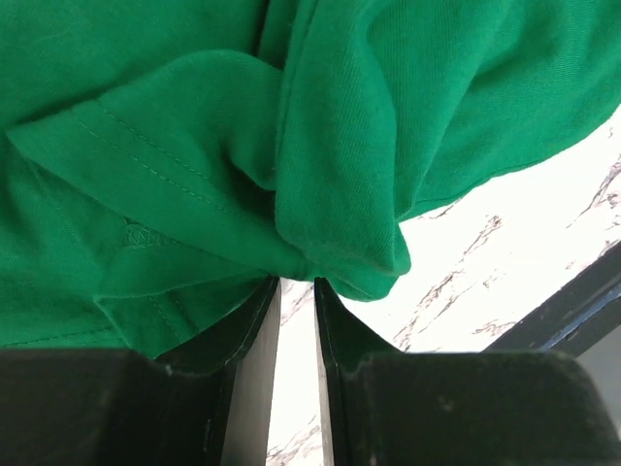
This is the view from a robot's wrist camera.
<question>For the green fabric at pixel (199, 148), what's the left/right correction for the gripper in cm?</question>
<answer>2.4 cm left</answer>
